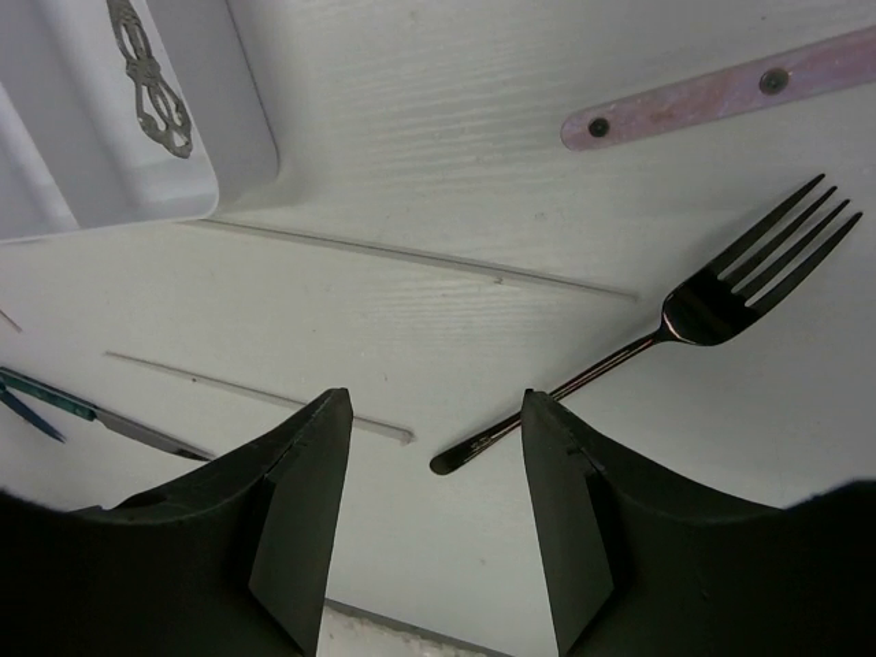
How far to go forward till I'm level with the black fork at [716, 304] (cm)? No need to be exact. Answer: 3 cm or so.
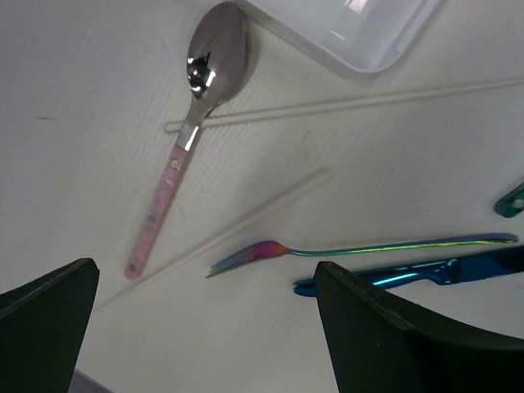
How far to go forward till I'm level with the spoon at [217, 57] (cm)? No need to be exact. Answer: 15 cm or so.
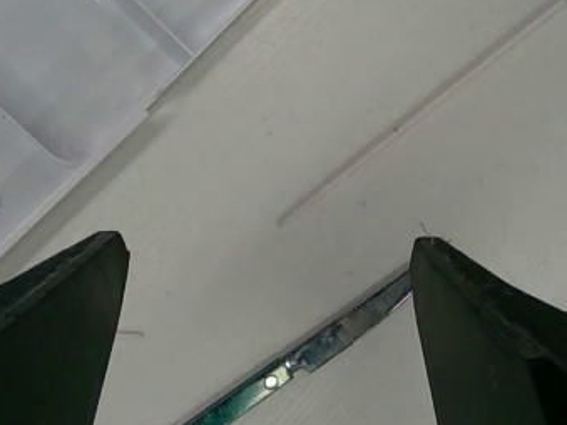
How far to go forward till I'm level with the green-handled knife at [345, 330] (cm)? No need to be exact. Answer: 8 cm or so.
